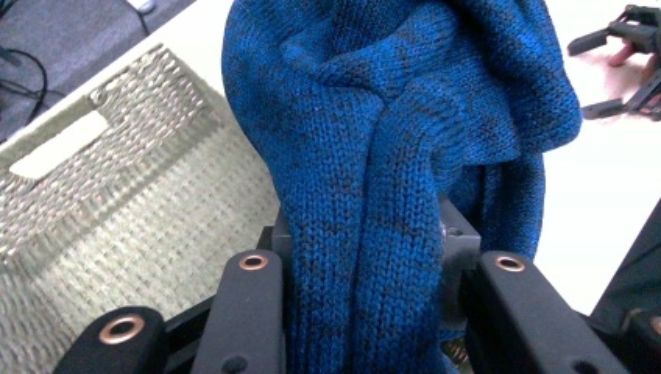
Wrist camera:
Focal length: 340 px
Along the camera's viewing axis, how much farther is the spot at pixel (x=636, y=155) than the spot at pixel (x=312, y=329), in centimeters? 33.1
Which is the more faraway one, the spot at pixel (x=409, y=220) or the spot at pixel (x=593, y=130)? spot at pixel (x=593, y=130)
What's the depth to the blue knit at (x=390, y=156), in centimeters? 7.5
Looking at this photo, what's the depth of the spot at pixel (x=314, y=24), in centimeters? 9.2
